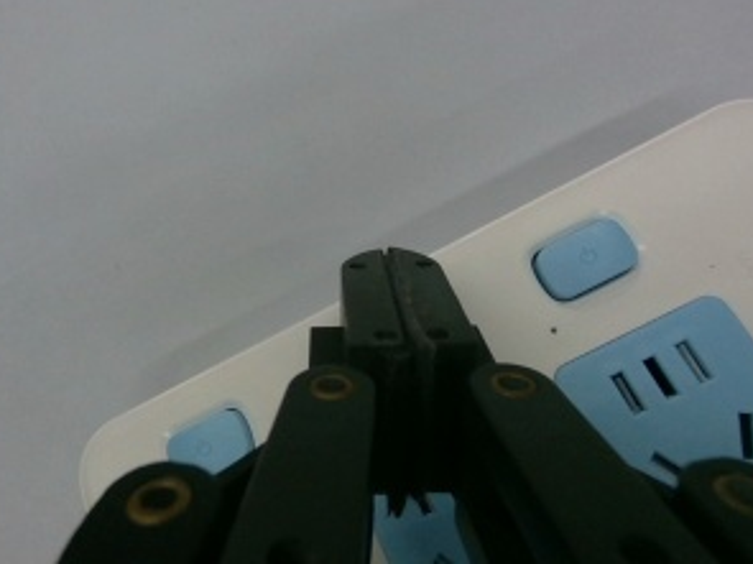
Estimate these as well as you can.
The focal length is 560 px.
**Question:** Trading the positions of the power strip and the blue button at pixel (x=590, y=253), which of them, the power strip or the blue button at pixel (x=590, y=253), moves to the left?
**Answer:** the power strip

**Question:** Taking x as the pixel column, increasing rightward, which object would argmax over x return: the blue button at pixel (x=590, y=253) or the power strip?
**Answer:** the power strip

